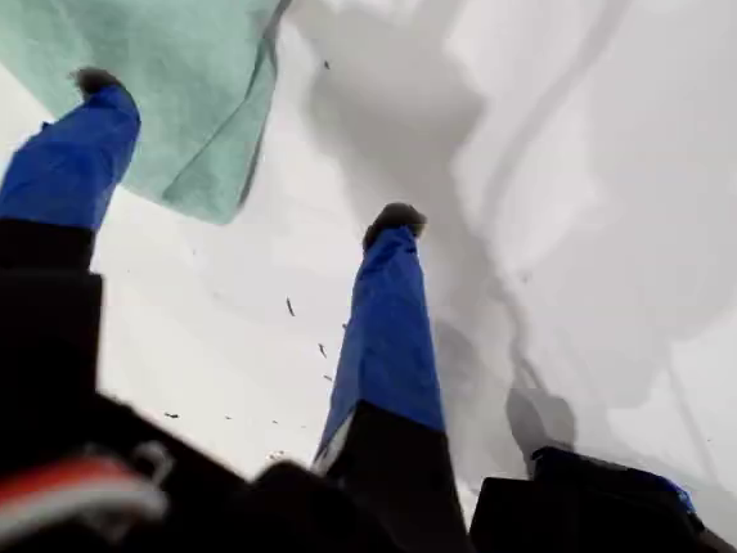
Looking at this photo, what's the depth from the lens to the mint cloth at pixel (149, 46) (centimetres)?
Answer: approx. 32 centimetres
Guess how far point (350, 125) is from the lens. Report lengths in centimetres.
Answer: approx. 31 centimetres
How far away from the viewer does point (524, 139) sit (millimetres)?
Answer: approx. 291 millimetres
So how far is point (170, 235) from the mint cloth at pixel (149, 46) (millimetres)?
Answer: approx. 103 millimetres
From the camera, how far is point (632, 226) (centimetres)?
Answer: approx. 29 centimetres
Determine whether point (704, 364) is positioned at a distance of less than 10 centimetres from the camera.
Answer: no
